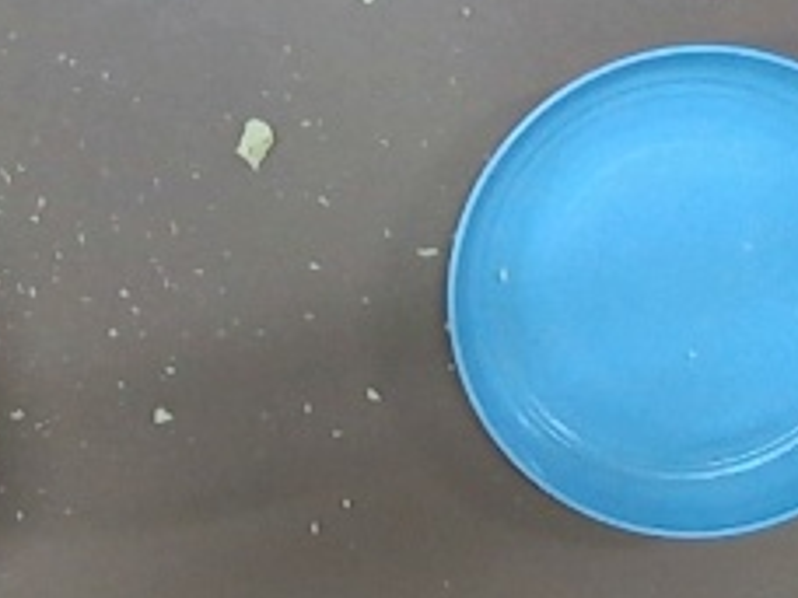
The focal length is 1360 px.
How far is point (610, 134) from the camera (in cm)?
54.5
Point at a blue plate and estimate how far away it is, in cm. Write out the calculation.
Position in the image: (698, 253)
Edge pixels: (698, 47), (698, 536)
Size in pixels = 536 - 47 = 489 px
Real size ~ 19.9 cm
Distance = focal length * real size / size in pixels = 1360 * 19.9 / 489 = 55.3 cm
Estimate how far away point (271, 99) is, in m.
0.555
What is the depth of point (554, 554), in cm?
57.2
